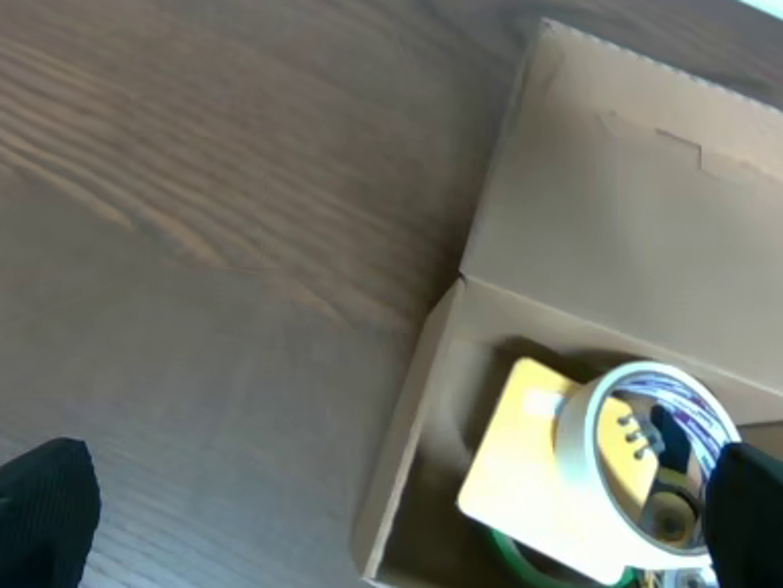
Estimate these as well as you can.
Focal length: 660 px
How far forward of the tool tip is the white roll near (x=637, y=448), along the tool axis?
0.147 metres

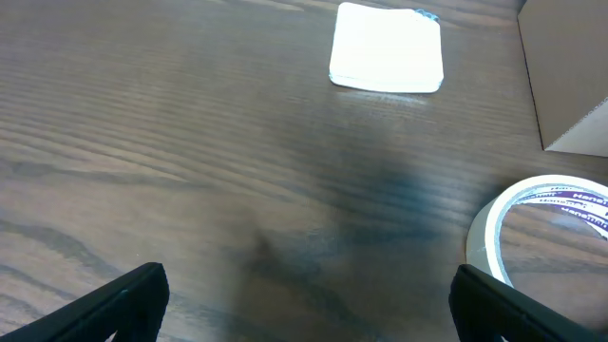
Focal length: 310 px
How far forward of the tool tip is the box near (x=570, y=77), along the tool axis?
0.115 metres

